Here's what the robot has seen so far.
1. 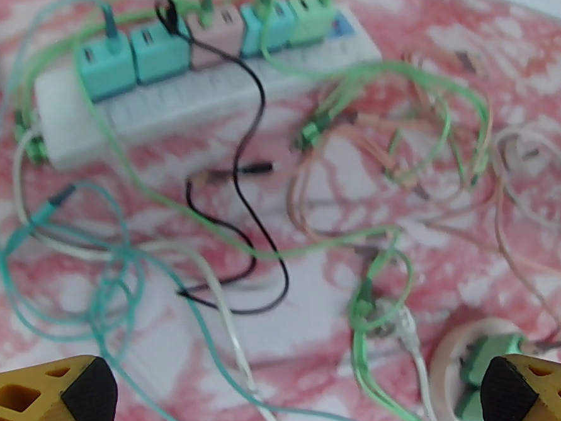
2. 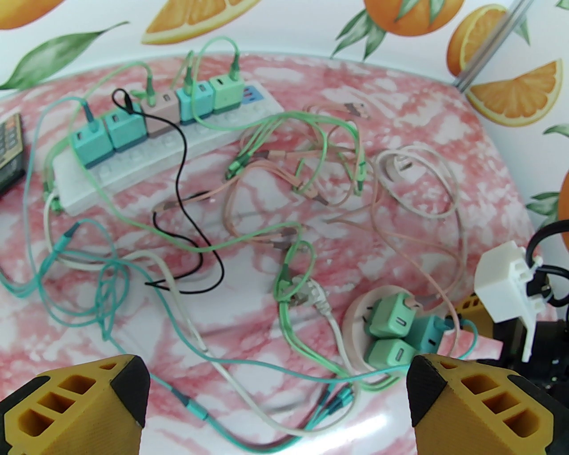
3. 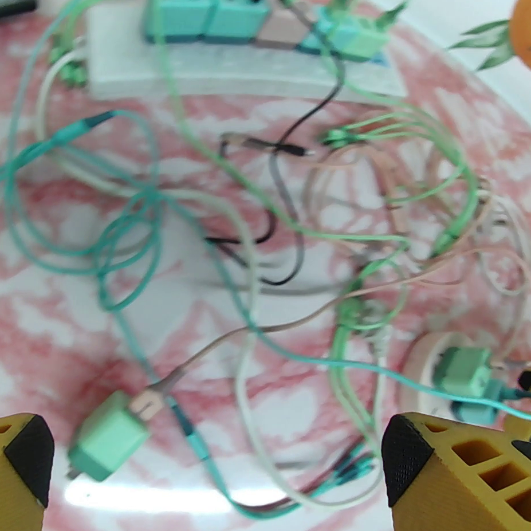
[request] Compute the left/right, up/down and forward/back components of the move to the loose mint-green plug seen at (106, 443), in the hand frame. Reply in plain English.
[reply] The displacement from the fingertips to the loose mint-green plug seen at (106, 443) in the end-effector frame is 5.0 cm left, 8.9 cm down and 5.5 cm forward.
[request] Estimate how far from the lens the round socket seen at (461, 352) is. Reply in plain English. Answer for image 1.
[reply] The camera is separated from the round socket seen at (461, 352) by 28.6 cm.
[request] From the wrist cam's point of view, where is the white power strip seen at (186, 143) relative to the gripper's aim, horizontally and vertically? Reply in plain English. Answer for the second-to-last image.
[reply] To point right at the white power strip seen at (186, 143), I need to shift 8.4 cm left and 2.3 cm up.
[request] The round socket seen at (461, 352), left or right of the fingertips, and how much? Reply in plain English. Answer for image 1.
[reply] Relative to the jaws, the side-to-side position of the round socket seen at (461, 352) is 13.7 cm right.
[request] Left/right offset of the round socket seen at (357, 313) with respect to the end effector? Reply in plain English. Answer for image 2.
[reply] The left-right offset of the round socket seen at (357, 313) with respect to the end effector is 9.4 cm right.
